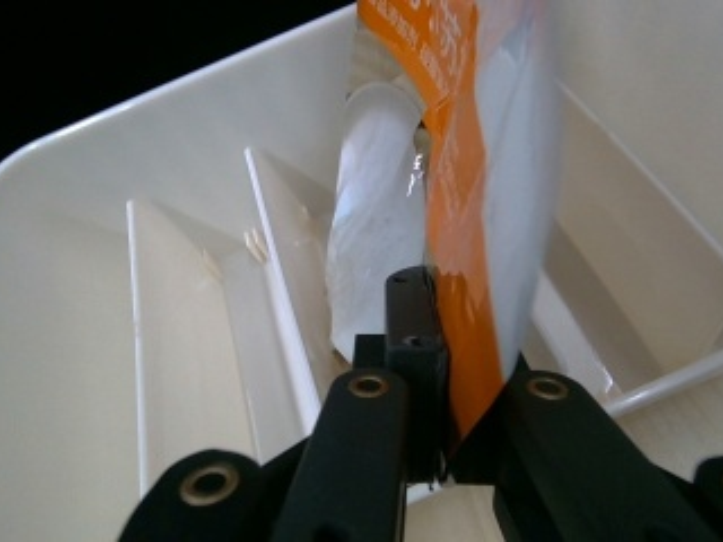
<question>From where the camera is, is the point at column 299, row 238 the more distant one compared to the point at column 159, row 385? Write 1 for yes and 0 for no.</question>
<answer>1</answer>
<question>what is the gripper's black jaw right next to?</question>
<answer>it's right next to the orange and white packet.</answer>
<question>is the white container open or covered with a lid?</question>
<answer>open</answer>
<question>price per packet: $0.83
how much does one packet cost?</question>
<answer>$0.83</answer>
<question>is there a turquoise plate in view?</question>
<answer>no, there isn't</answer>
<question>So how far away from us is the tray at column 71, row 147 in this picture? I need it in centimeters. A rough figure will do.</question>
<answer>Roughly 17 cm.</answer>
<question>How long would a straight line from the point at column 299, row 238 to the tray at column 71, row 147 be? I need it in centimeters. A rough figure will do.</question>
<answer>Roughly 9 cm.</answer>
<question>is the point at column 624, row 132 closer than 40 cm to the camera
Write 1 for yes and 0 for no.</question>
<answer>1</answer>
